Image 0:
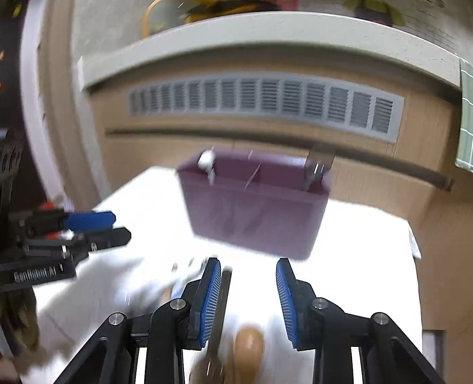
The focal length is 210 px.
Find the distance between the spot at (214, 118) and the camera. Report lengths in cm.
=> 38.5 centimeters
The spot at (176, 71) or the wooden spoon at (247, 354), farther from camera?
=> the spot at (176, 71)
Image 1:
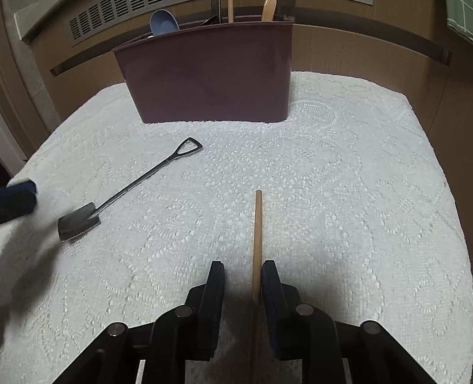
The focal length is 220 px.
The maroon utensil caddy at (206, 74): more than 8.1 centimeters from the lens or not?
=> yes
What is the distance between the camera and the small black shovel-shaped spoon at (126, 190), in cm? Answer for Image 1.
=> 18.0 centimeters
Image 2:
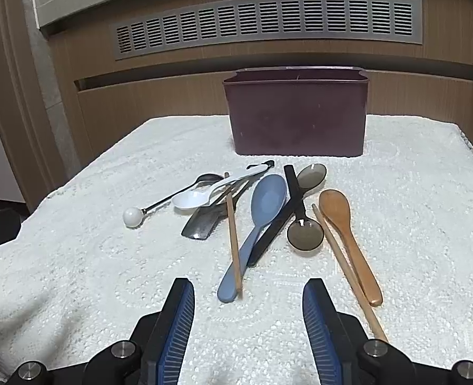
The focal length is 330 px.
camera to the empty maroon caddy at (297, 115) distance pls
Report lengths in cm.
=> 40.0 centimeters
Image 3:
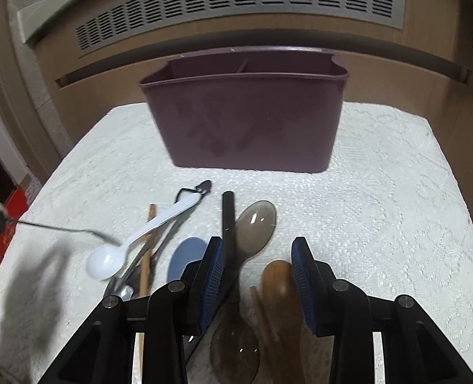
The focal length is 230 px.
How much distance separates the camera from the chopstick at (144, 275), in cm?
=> 16.4 centimeters
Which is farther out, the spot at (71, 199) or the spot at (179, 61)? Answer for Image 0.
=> the spot at (71, 199)
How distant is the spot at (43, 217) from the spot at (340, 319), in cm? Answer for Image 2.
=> 41.0 centimeters
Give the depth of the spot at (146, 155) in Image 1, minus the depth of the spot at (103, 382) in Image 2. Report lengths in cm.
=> 14.5 centimeters
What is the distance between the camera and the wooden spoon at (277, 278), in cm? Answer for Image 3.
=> 14.5 centimeters
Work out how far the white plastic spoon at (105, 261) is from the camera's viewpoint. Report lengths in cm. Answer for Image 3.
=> 18.2 centimeters
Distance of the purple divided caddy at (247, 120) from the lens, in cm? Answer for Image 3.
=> 18.7 centimeters
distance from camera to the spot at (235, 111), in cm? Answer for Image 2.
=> 42.2 centimeters
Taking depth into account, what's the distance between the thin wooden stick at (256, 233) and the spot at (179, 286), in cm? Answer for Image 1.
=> 5.8 centimeters
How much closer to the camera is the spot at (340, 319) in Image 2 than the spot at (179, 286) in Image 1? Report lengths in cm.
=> 3.2 centimeters
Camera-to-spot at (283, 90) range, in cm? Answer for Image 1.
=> 19.3 centimeters
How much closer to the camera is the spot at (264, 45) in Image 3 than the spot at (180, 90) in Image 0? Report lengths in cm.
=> 10.6 centimeters
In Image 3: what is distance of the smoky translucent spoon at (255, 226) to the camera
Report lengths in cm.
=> 17.3 centimeters
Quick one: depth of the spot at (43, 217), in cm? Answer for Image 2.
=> 37.8 centimeters
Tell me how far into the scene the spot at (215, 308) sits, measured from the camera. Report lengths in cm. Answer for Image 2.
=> 23.2 centimeters
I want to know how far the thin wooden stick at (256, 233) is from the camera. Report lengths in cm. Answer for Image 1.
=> 13.9 centimeters
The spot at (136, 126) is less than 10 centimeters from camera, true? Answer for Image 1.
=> no
